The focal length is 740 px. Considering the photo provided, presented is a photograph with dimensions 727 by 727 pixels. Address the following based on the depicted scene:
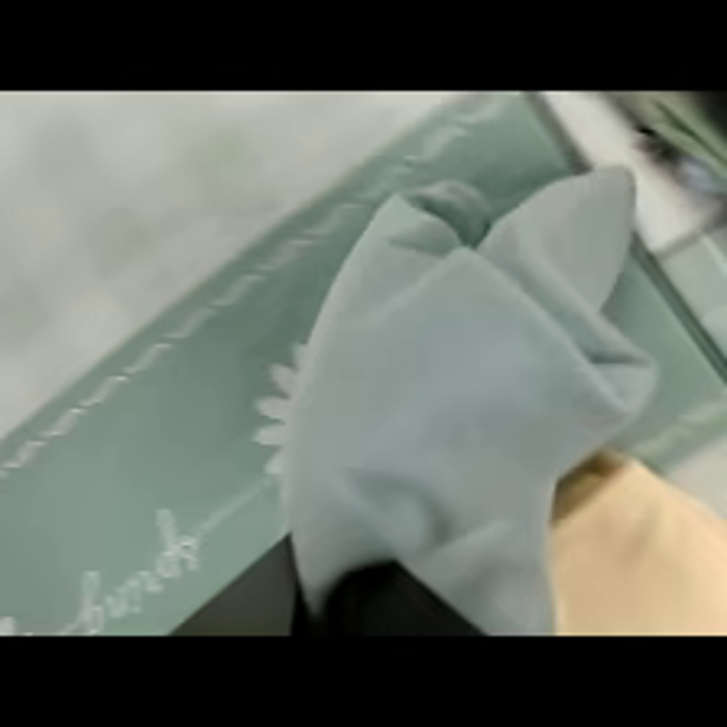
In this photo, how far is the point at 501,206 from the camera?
1.470 ft

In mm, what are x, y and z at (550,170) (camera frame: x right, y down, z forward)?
(140, -140, 445)

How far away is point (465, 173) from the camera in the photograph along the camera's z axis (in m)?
0.45

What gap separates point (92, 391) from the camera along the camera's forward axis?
502 millimetres

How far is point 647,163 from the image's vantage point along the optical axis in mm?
435

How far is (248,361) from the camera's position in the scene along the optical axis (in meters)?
0.48

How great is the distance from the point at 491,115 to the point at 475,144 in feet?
0.06

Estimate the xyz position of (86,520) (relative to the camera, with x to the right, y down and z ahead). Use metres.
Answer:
(-0.155, 0.079, 0.501)

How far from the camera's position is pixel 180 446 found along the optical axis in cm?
48.9

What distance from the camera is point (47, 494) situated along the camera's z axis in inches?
19.98

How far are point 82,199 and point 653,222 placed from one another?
1.186 ft

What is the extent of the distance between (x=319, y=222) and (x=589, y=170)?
16.4cm

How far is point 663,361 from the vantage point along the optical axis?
429 mm

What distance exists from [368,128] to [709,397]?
0.850 ft

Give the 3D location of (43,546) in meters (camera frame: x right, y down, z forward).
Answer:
(-0.185, 0.097, 0.507)

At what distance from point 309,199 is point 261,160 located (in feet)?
0.14

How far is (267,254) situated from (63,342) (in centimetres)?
15.3

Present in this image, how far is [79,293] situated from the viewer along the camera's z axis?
0.50m
